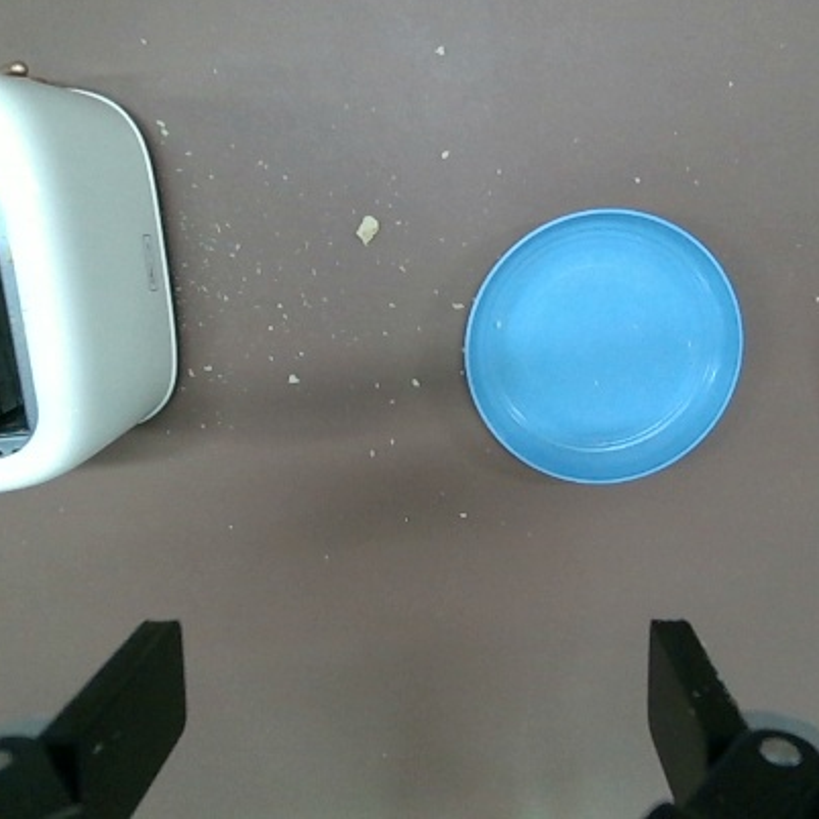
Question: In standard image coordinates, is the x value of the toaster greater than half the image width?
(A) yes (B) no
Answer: B

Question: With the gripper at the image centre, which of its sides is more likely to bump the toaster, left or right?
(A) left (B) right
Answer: A

